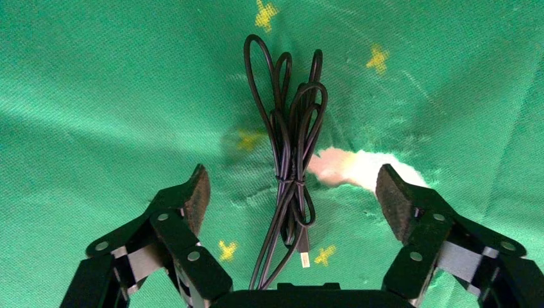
The z-distance from the camera to pixel (x=48, y=186) is 15.9 centimeters.
The actual distance between pixel (x=48, y=186) and pixel (x=331, y=199) is close to 16.5 centimeters.
Measured from the camera, pixel (x=331, y=199) is 16.9 centimeters away.
The vector from pixel (x=322, y=212) to pixel (x=526, y=32) has a length of 15.2 centimeters.
Pixel (x=532, y=196) and pixel (x=242, y=295) are 20.4 centimeters apart.
Between pixel (x=9, y=145) and pixel (x=532, y=196), the one that comes first in depth is pixel (x=9, y=145).
